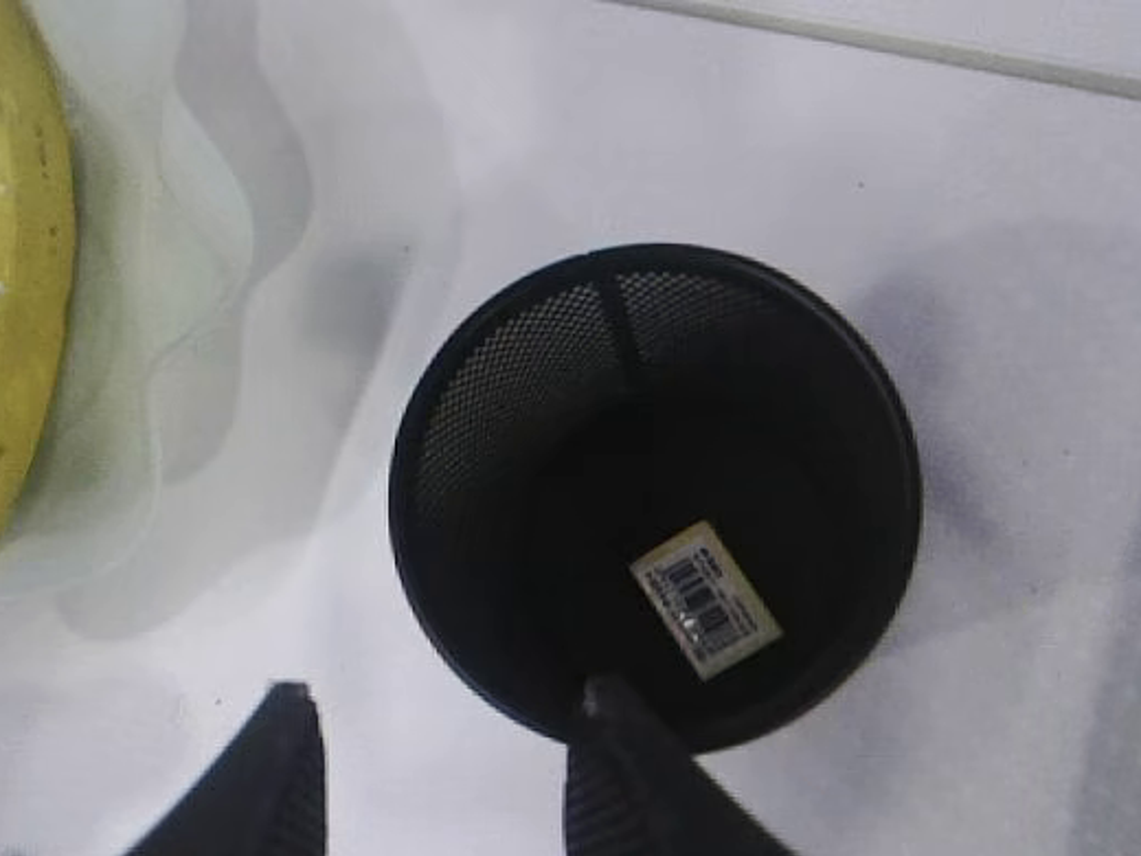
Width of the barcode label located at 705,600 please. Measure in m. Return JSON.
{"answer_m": 0.022}

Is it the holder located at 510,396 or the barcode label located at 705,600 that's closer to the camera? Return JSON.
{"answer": "holder"}

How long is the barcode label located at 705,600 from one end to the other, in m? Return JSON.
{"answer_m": 0.033}

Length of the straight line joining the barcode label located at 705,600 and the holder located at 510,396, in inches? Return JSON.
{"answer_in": 3.1}

